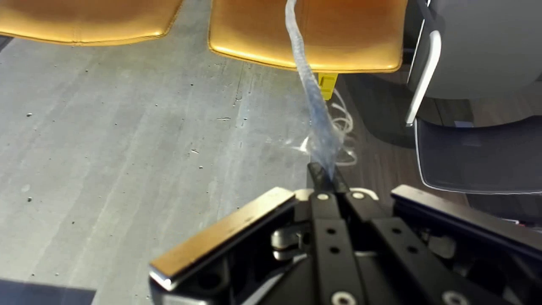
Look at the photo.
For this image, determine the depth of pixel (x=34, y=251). 441 mm.
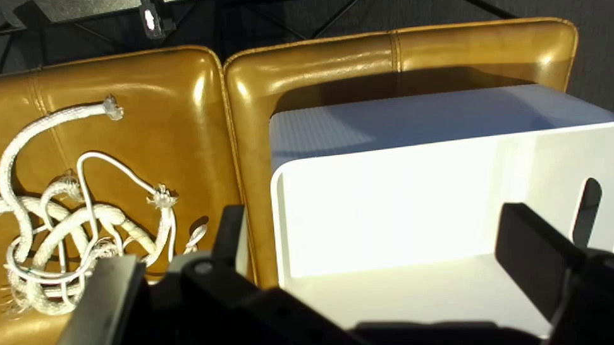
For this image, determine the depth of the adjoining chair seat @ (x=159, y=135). 566 mm.
